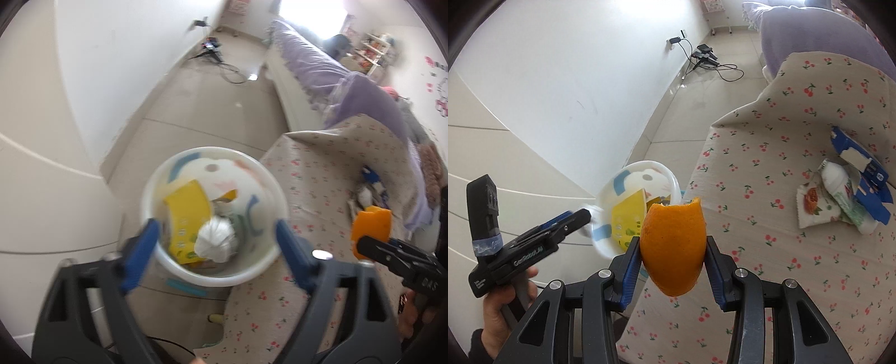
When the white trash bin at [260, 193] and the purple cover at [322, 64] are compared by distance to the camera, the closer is the white trash bin.
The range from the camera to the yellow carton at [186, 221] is 22.4 cm.
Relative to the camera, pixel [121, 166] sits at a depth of 51.9 cm.
